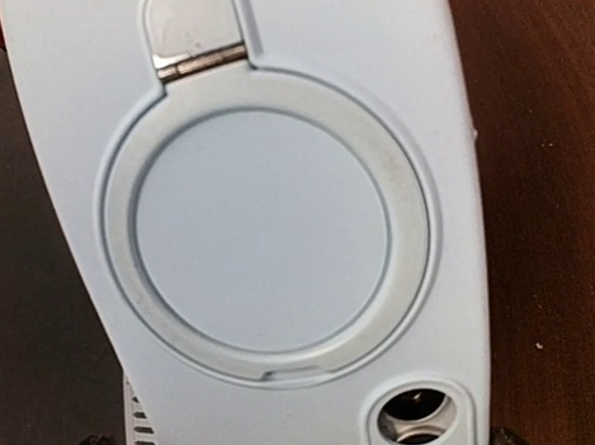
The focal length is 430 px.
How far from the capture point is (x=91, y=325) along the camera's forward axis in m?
0.310

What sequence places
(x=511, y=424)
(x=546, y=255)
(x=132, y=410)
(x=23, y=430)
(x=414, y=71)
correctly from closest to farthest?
(x=414, y=71) < (x=511, y=424) < (x=546, y=255) < (x=132, y=410) < (x=23, y=430)

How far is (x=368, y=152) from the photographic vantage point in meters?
0.062

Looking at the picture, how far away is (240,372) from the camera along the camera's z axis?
0.075 metres

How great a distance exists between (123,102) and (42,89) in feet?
0.054

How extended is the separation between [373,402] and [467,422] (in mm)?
21

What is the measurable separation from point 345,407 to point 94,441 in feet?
0.186

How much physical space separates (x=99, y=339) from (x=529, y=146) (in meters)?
0.345

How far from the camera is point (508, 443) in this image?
0.078 meters

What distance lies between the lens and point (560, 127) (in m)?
0.255

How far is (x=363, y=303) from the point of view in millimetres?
69

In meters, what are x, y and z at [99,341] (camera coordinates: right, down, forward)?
(-0.154, 0.092, 0.303)

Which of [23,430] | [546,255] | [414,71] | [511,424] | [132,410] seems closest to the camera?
[414,71]

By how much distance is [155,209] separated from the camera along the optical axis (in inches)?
2.68

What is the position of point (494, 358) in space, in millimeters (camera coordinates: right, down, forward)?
(115, 79, 226)

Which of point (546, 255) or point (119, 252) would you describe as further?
point (546, 255)

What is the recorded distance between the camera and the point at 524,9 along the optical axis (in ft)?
0.956

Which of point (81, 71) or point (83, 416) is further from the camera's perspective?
point (83, 416)

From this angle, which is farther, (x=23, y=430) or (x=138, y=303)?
(x=23, y=430)

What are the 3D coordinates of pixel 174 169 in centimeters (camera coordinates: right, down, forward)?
(-1.9, -0.8, 6.6)

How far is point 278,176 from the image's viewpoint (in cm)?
6.5

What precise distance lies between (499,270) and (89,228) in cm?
23.6

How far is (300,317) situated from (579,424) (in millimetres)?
232
